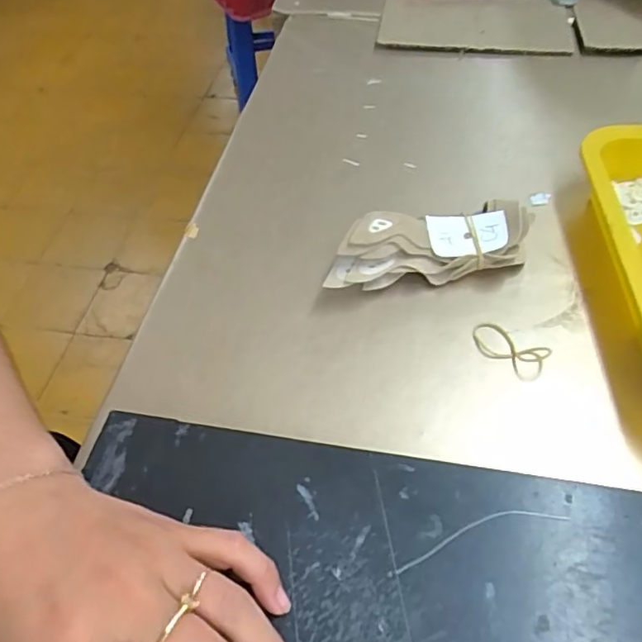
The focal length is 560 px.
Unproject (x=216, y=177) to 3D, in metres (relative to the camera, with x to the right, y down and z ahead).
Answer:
(-0.089, -0.122, 0.472)

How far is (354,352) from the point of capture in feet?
1.173

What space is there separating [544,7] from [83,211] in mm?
1318

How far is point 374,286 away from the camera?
378mm

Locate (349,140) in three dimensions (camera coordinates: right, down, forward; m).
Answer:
(0.026, -0.162, 0.496)

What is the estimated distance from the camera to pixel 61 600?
0.204m

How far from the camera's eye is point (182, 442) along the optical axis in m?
0.307

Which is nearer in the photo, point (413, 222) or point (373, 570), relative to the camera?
point (373, 570)

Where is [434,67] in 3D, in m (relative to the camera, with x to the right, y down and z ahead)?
(0.118, -0.264, 0.572)

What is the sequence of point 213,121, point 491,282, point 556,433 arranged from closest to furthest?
point 556,433
point 491,282
point 213,121

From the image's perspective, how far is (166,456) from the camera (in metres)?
0.302

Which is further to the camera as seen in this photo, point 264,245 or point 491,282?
point 264,245

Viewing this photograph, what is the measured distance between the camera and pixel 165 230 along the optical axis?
1.475 metres

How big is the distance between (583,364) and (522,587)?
0.145 metres

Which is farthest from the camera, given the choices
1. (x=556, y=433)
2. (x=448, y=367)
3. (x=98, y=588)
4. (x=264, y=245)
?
(x=264, y=245)

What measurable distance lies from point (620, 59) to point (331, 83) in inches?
11.38

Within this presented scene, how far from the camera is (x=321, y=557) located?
0.265 metres

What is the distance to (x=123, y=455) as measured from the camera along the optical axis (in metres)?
0.304

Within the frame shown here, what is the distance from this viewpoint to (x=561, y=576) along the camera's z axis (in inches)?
9.87

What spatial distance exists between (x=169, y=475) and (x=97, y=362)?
1.035 meters

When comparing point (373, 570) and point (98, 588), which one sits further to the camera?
point (373, 570)

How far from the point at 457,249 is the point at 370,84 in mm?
253

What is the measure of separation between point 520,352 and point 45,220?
62.03 inches
